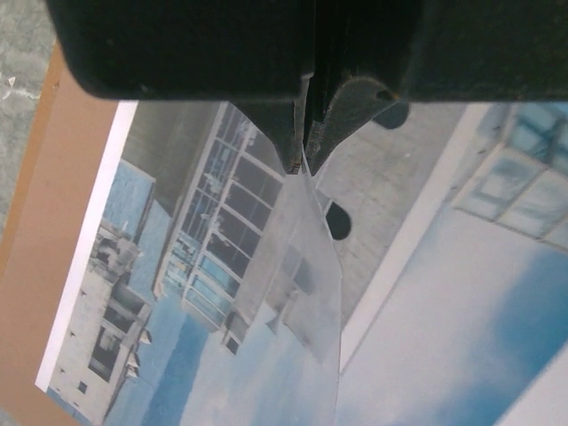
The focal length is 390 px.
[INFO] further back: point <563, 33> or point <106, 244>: Point <106, 244>
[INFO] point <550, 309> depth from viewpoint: 20.0 cm
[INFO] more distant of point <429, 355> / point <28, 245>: Point <28, 245>
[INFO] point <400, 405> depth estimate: 23.6 cm
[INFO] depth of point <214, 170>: 25.1 cm
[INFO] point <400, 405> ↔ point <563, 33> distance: 25.0 cm
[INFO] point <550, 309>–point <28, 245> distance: 37.8 cm
